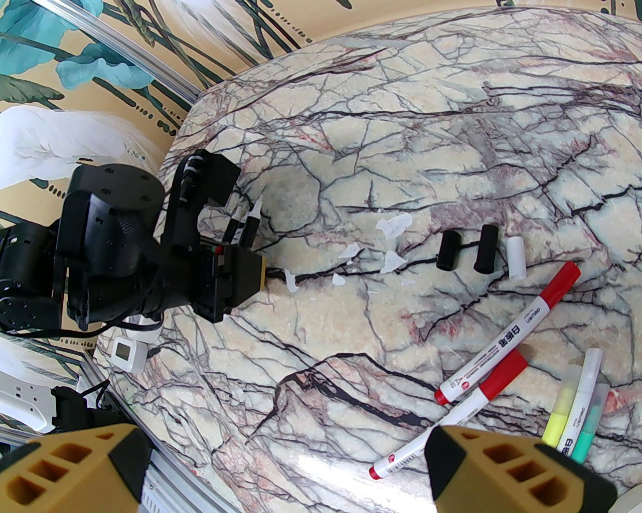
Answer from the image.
1. Quick one: is the black cap @ x=451, y=239 right or left of the gripper in the frame?
Right
2. In the picture, do the jaws of the gripper sit to the left or to the right of the white cap @ x=515, y=243?
Left
3. Would the red pen cap @ x=513, y=362 be close enough for the gripper if its fingertips can move just 8 centimetres?
No
4. If the robot picked up the red pen cap @ x=513, y=362 and carried it over to the black cap @ x=451, y=239, would it move up or down in the image?
Up
5. Down or up in the picture: which way must the red pen cap @ x=513, y=362 go to end up at the white cap @ x=515, y=243?
Up
